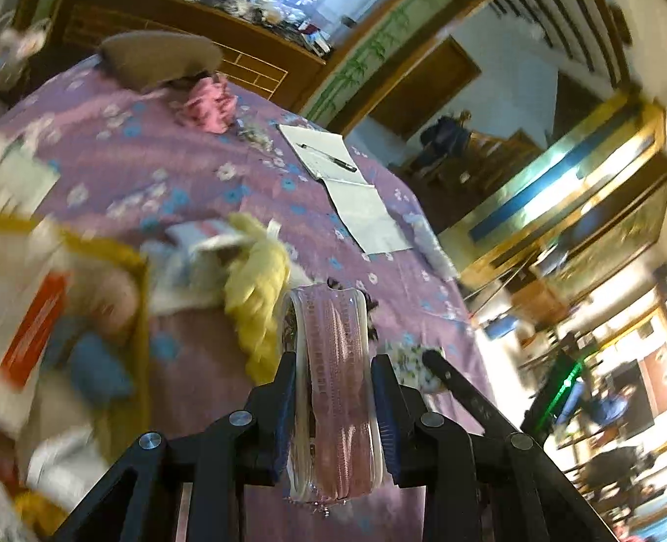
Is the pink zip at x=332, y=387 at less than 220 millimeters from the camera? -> yes
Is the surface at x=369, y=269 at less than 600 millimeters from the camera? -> yes
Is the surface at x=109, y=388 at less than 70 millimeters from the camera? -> no
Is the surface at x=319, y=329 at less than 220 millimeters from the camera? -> yes
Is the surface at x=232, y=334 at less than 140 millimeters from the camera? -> no
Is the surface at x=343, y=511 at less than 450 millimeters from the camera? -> yes
